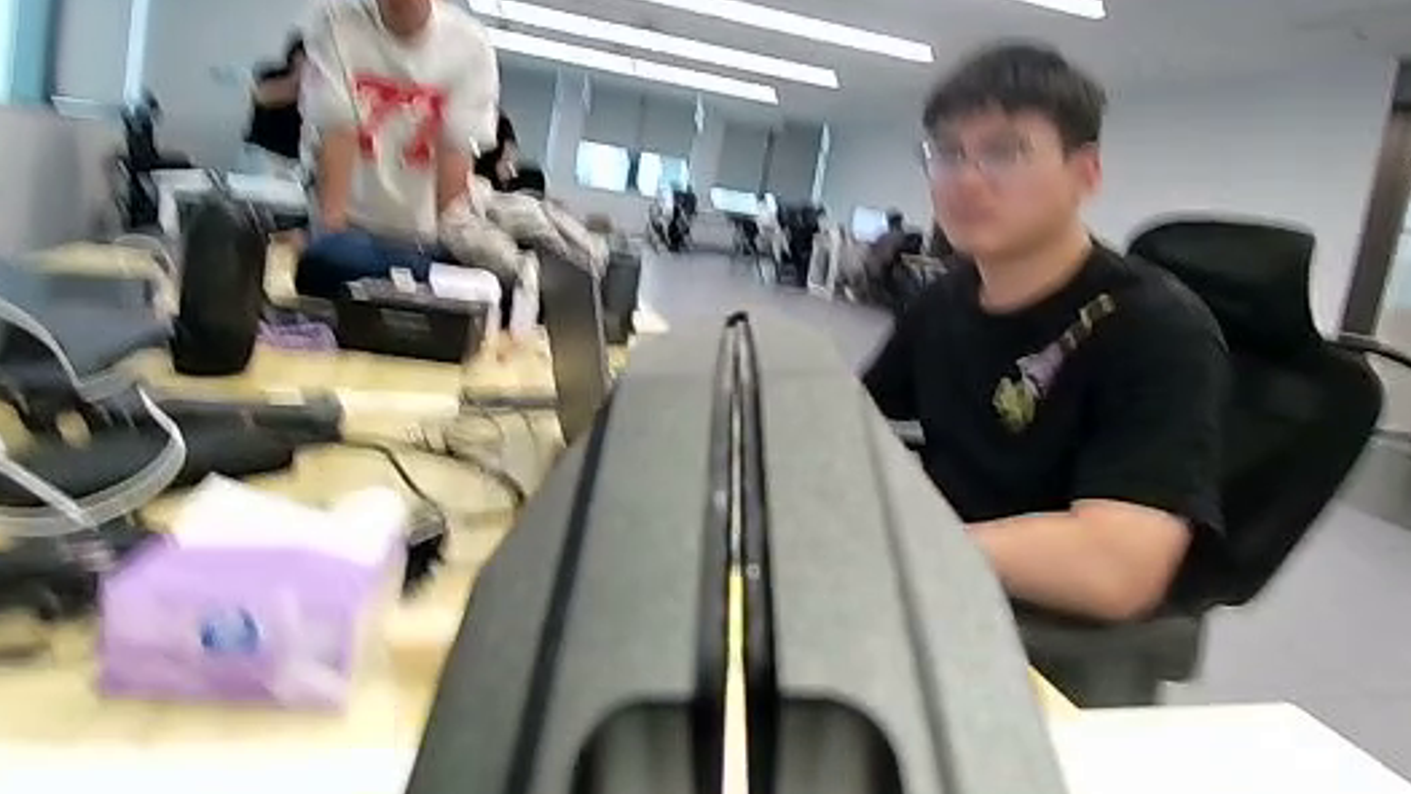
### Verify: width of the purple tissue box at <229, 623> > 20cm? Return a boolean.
false

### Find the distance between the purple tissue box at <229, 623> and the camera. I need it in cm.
approximately 41cm

